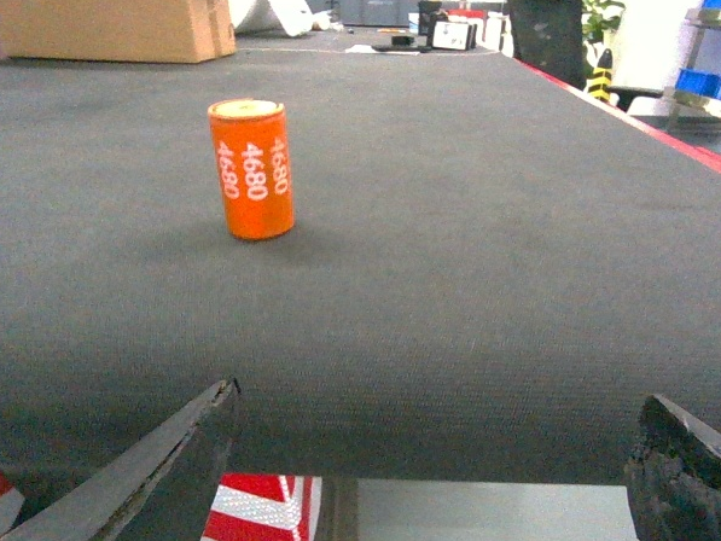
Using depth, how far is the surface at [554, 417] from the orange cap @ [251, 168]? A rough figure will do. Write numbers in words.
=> Two hundred twenty-six millimetres
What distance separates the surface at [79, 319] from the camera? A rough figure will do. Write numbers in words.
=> Two hundred sixty-one millimetres
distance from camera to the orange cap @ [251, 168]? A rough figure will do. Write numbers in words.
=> Three hundred nine millimetres
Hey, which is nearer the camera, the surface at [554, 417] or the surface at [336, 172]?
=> The surface at [554, 417]
